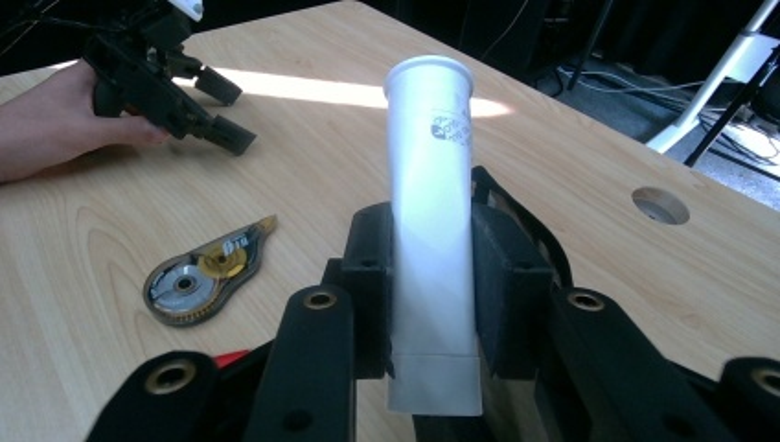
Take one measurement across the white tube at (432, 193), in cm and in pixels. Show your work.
Actual size ≈ 9.7 cm
Edge pixels: (430, 56), (436, 413)
Size in pixels = √((436 - 430)² + (413 - 56)²) = 357 px
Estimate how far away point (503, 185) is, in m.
0.366
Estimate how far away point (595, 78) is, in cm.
189.1
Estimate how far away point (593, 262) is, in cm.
31.0
